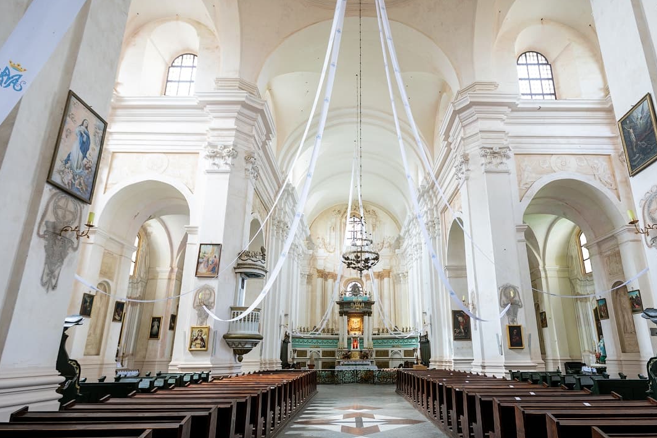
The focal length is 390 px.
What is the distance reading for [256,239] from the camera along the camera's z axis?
1259 cm

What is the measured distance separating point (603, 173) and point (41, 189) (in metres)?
11.4

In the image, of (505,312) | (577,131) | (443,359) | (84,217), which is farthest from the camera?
(443,359)

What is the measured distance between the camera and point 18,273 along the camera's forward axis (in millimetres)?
3322

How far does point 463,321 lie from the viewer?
11560 millimetres

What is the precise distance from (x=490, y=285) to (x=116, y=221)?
383 inches

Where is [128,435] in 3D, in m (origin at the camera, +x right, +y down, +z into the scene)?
(-1.03, 1.12, 2.06)

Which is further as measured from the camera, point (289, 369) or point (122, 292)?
point (289, 369)

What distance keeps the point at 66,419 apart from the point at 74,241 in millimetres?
1743

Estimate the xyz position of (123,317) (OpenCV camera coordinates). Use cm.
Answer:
(-553, 272, 1106)

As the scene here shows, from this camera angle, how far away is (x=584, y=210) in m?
10.6

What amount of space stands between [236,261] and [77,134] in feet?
19.2

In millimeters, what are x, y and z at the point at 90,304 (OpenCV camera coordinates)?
(-5619, 2080, 9804)

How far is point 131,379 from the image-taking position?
756 cm

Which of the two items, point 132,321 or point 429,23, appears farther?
point 132,321

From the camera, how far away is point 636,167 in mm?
3848

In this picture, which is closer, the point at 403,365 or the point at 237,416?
the point at 237,416

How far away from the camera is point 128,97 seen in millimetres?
10924

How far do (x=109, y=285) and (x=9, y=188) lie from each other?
852cm

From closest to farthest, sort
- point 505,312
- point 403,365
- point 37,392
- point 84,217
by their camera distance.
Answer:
point 37,392 → point 84,217 → point 505,312 → point 403,365

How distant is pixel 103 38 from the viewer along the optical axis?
4.37 m

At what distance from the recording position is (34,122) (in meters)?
3.49

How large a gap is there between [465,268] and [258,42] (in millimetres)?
9182
